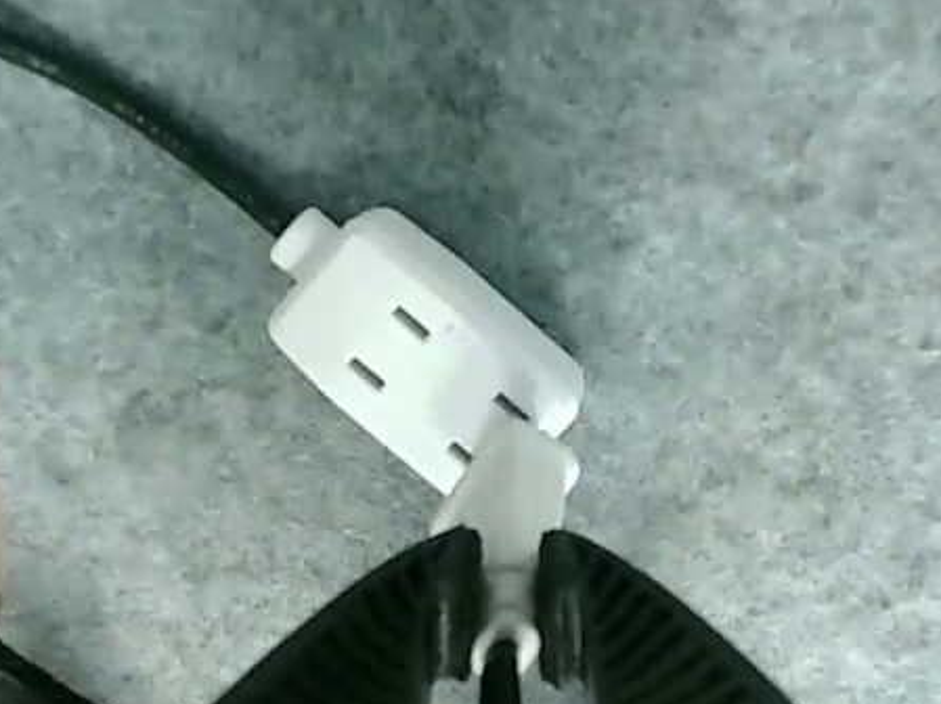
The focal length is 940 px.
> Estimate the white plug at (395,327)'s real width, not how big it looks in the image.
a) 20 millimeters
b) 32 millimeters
b) 32 millimeters
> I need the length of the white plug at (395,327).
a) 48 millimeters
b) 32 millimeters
a) 48 millimeters
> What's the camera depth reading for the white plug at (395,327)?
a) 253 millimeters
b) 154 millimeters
b) 154 millimeters
